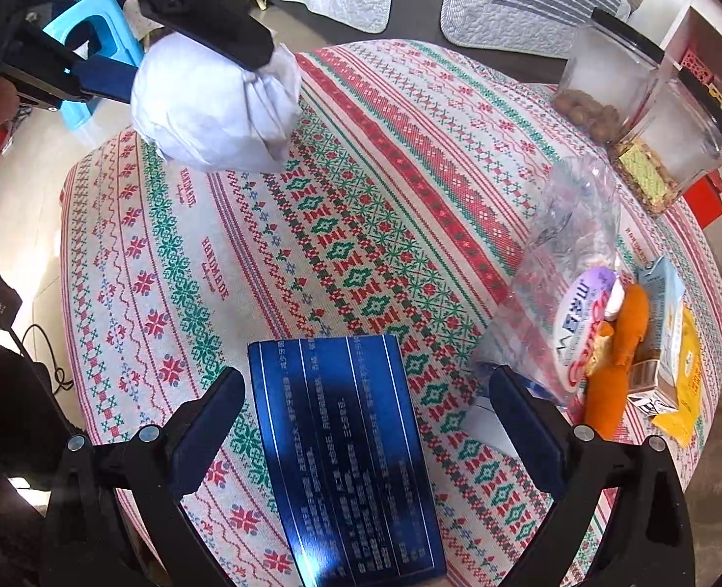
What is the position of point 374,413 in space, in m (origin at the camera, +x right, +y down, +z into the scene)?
(0.005, 0.046, 0.109)

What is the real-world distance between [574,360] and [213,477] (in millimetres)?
190

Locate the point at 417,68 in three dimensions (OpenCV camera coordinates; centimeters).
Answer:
(5.9, -23.9, 25.3)

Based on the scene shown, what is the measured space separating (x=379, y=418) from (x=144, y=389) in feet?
0.453

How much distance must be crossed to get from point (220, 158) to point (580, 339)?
0.176m

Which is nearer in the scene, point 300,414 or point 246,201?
point 300,414

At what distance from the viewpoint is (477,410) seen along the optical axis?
141mm

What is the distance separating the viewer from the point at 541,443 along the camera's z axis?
0.217 feet

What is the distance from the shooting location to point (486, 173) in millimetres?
206

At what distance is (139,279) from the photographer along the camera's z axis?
159mm

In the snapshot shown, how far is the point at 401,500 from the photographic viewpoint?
9.7 centimetres

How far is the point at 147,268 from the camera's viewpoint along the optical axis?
0.530 ft

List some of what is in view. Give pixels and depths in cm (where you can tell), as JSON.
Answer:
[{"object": "small carton", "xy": [661, 310]}, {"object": "crushed plastic bottle", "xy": [560, 280], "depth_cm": 13.0}, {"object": "dark blue box", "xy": [342, 457], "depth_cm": 10.2}, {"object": "yellow packet", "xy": [688, 383]}, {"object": "patterned tablecloth", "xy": [369, 221], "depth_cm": 18.3}]

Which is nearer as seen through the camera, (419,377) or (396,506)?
(396,506)

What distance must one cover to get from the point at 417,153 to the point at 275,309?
0.151 metres

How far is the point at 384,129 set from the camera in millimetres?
212

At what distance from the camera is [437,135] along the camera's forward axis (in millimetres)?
215

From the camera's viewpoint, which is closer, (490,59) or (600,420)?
(600,420)
